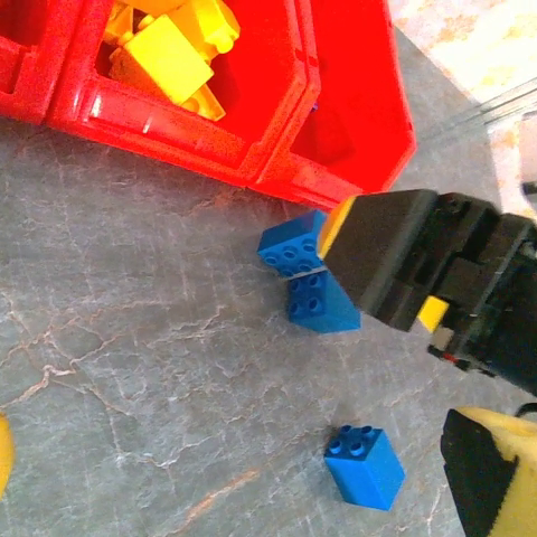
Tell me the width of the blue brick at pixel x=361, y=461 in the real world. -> roughly 0.042 m
